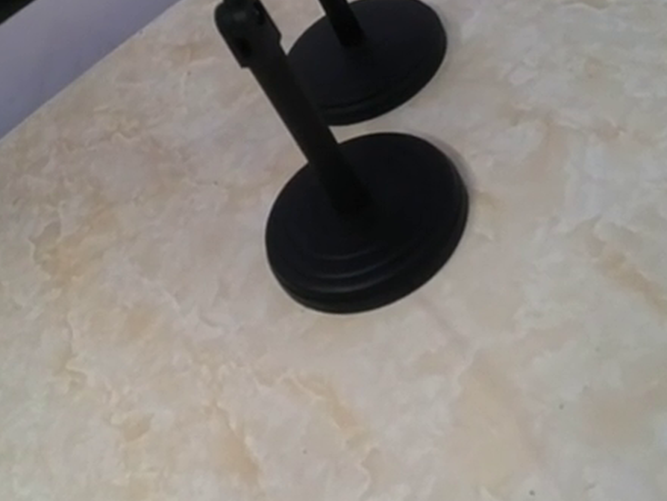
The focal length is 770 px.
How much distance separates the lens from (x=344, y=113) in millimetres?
469

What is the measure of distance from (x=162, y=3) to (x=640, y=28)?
46.3 centimetres

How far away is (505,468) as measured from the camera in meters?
0.308

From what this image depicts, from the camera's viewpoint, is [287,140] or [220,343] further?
[287,140]

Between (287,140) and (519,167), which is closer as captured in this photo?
(519,167)

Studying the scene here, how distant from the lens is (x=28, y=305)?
0.499 metres

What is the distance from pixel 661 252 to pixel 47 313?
369mm

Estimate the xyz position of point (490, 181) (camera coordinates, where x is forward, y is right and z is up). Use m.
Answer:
(0.402, 0.082, 0.036)

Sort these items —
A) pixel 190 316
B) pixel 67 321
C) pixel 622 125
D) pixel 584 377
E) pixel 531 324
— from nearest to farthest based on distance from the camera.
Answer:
pixel 584 377, pixel 531 324, pixel 622 125, pixel 190 316, pixel 67 321

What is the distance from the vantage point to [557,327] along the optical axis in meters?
0.336

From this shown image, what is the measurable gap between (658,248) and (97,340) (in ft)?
1.032

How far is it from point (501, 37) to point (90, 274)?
0.995ft

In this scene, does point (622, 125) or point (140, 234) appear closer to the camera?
point (622, 125)

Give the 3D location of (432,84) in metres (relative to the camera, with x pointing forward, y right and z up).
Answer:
(0.466, 0.061, 0.101)

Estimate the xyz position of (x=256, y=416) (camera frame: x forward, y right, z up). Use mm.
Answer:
(372, -37, -81)

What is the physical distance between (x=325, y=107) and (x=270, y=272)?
0.116 metres

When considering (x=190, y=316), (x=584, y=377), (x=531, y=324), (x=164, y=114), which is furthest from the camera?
(x=164, y=114)

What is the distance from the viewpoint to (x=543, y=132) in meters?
0.406

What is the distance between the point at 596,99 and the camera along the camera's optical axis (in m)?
0.405

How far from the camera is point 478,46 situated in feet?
1.539

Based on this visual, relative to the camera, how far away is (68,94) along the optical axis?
65.8 cm

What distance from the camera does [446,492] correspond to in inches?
12.30

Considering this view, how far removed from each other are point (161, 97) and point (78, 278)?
0.169 m
